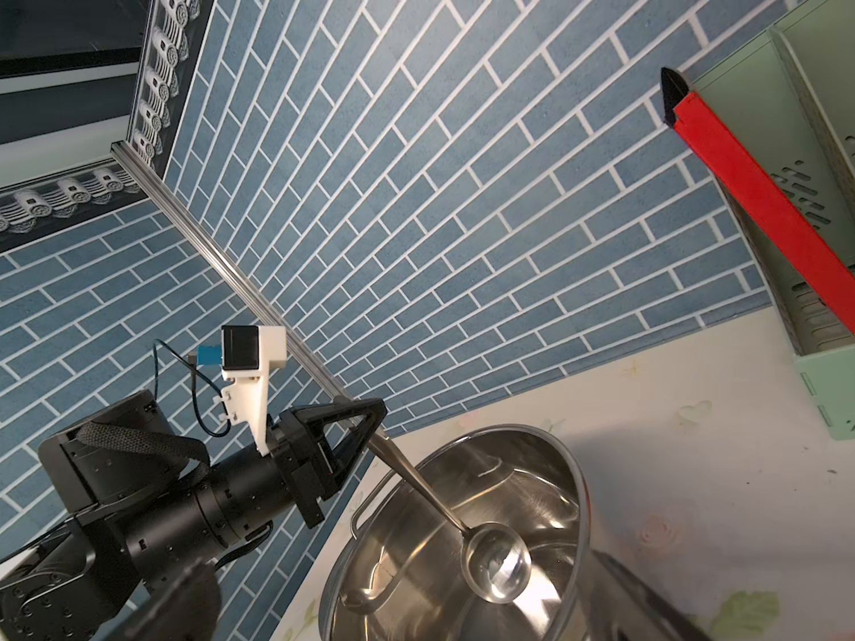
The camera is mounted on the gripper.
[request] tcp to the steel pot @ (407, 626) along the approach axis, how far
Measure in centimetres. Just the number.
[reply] 18.6
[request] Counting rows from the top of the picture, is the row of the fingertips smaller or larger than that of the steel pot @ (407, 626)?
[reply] smaller
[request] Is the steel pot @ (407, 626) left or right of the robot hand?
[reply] right
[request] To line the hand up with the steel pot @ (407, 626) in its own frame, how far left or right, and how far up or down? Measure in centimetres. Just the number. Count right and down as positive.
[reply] 1.9, 34.4
